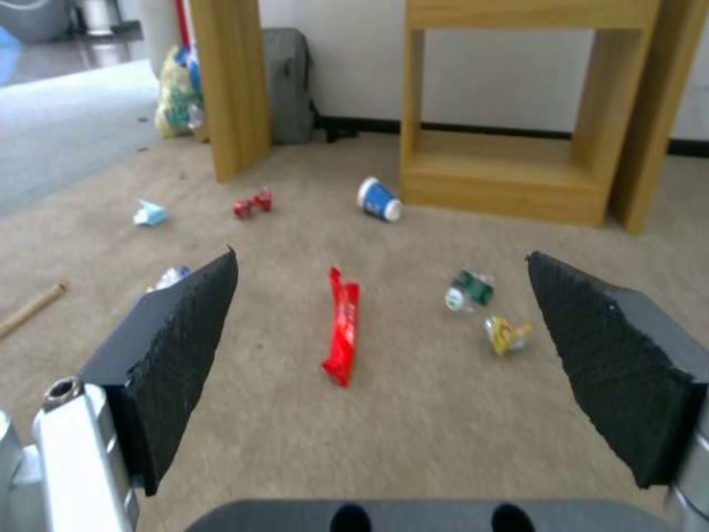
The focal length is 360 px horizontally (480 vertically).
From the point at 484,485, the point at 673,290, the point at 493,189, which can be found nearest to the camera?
the point at 484,485

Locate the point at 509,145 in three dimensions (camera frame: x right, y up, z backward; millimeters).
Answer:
(547, 312, -1246)

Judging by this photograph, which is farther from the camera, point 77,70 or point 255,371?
point 77,70

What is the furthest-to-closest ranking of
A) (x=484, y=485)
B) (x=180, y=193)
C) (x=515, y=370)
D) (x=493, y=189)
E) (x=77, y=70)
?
1. (x=77, y=70)
2. (x=180, y=193)
3. (x=493, y=189)
4. (x=515, y=370)
5. (x=484, y=485)

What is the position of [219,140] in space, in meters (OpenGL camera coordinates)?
(-0.480, 0.333, -1.267)

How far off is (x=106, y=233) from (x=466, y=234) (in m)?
1.052

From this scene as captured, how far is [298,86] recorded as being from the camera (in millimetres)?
1567

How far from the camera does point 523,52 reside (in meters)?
1.422

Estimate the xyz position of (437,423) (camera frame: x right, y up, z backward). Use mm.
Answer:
(133, -190, -567)

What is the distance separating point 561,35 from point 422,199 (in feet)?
2.714

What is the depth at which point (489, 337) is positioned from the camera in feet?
2.287

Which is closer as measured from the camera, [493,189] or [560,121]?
[493,189]

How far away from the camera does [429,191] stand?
3.578 feet

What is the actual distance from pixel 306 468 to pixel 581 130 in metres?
1.154

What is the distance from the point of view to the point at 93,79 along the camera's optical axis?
3.079 meters

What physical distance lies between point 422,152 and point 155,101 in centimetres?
202.1

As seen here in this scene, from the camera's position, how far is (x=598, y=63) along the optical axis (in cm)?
103.9

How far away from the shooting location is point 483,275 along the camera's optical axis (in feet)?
2.777

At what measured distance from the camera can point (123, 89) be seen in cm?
270.3

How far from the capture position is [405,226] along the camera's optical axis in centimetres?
103.3

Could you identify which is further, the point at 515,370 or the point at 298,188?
the point at 298,188

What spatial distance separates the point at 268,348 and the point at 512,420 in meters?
0.446

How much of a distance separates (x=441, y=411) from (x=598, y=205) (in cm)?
72.0
